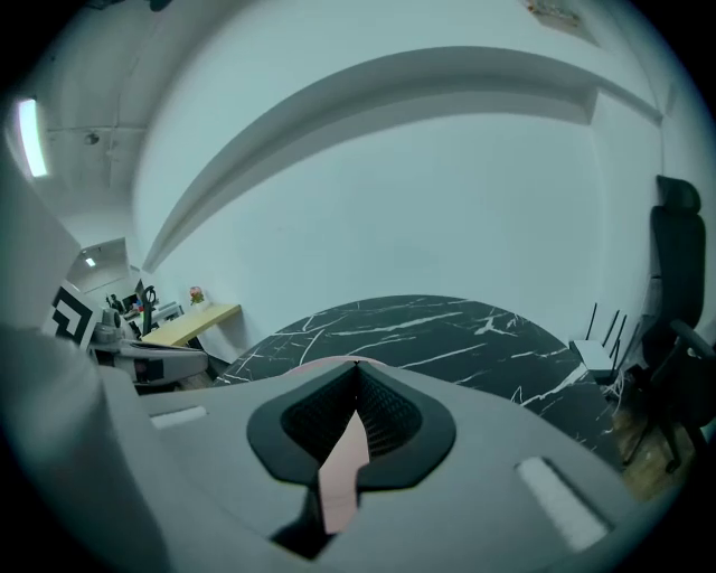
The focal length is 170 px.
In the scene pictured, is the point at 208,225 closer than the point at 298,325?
No

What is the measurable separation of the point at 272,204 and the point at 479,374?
0.882 metres

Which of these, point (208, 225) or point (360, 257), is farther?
point (208, 225)

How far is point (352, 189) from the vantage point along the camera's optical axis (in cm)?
55.2

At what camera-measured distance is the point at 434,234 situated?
516mm

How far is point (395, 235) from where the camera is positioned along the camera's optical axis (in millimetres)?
558

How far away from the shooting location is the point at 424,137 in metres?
0.426

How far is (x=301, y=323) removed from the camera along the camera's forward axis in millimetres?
555

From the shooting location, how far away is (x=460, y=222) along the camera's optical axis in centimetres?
47.9

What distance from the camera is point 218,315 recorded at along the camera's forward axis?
0.819m

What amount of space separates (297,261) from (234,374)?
1.629 ft

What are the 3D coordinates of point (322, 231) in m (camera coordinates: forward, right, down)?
(0.633, -0.139, -0.193)

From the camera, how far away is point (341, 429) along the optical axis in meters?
0.087

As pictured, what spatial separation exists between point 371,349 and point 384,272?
0.315m

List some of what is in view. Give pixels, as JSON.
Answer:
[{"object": "pink plate", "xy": [341, 477]}]

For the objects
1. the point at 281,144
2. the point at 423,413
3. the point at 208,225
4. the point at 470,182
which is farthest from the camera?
the point at 208,225

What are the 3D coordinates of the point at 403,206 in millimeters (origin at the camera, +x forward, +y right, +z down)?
(521, 148, -245)

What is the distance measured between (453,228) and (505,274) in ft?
0.806
